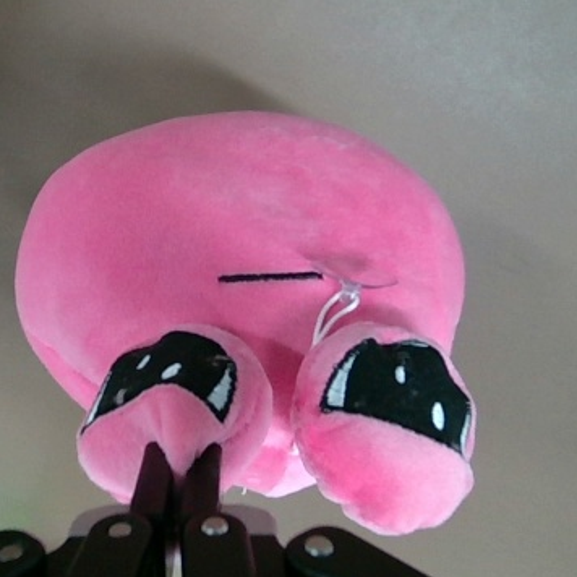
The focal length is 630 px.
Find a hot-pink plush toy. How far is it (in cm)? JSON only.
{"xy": [240, 279], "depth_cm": 23.5}
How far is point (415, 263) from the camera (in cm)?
25.0
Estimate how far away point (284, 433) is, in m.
0.196
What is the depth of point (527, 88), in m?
0.422
